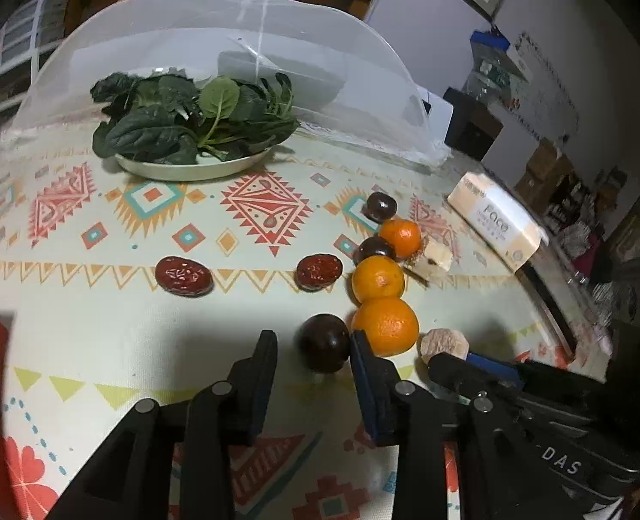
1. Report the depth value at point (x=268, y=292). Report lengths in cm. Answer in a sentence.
The depth of point (x=268, y=292) is 14.8cm.
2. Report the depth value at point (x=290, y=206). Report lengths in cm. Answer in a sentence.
The depth of point (x=290, y=206) is 20.6cm.
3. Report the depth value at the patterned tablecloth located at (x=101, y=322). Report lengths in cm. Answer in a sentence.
The depth of the patterned tablecloth located at (x=101, y=322) is 9.8cm.
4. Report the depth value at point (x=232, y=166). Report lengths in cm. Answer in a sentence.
The depth of point (x=232, y=166) is 19.3cm.
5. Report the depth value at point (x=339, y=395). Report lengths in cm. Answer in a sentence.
The depth of point (x=339, y=395) is 12.1cm.
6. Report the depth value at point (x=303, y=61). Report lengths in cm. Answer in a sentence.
The depth of point (x=303, y=61) is 30.8cm.
